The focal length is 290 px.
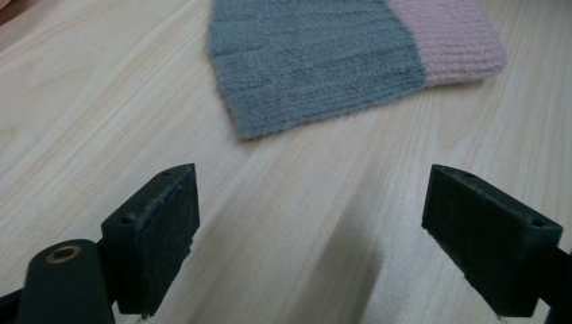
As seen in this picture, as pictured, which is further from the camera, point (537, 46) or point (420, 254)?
point (537, 46)

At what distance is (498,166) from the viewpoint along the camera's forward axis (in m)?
0.14

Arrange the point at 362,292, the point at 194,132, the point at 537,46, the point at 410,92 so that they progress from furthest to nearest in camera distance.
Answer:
the point at 537,46
the point at 410,92
the point at 194,132
the point at 362,292

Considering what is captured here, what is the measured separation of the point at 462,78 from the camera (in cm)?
16.1

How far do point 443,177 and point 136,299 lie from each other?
8.4 cm

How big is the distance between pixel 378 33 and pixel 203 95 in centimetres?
10.1

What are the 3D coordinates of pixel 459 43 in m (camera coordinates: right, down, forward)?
(0.098, -0.067, 0.165)

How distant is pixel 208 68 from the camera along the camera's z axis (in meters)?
0.15

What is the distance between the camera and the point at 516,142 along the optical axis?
15.0 centimetres

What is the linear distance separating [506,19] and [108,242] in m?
0.26

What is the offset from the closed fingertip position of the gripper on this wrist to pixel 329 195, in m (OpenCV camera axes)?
(0.009, 0.007, 0.011)

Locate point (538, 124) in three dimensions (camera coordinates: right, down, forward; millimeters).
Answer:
(137, -20, 157)

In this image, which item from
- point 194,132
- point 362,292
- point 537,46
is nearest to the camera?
point 362,292

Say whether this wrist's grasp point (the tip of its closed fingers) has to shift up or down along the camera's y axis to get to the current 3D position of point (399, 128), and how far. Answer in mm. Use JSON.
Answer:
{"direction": "up", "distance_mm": 24}

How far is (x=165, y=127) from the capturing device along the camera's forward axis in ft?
0.42

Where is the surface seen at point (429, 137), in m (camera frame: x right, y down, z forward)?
(0.071, -0.013, 0.145)

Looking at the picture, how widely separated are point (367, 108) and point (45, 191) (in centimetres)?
14.4

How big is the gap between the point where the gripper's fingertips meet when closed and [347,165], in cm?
2.7

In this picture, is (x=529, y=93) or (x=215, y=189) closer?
(x=215, y=189)

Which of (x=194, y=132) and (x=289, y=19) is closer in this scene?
(x=194, y=132)

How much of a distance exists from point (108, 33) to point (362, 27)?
0.439ft

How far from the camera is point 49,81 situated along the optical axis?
13.3cm

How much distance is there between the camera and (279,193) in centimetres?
12.3

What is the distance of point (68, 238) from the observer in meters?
0.11

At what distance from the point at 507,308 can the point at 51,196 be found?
14.7cm

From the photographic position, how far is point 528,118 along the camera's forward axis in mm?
159

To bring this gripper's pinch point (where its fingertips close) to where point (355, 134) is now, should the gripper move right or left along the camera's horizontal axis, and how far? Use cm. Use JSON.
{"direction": "right", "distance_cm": 2.4}
